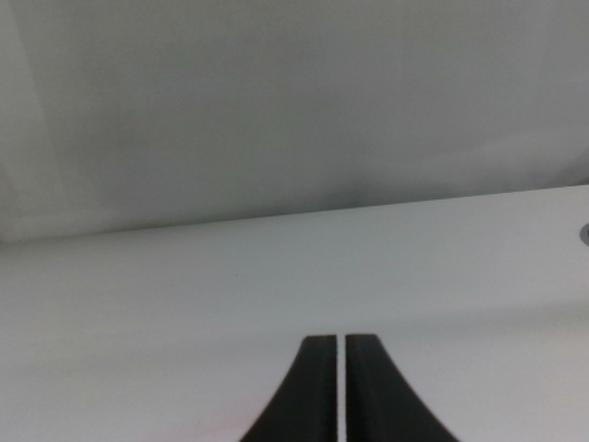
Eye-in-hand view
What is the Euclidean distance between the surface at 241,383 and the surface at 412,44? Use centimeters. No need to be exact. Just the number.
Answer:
33
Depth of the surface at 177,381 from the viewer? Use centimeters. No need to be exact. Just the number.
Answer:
40
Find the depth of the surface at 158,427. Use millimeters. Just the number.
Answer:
362
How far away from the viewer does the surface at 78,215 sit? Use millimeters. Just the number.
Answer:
613
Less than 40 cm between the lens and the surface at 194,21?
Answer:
no
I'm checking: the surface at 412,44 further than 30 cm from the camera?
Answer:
yes
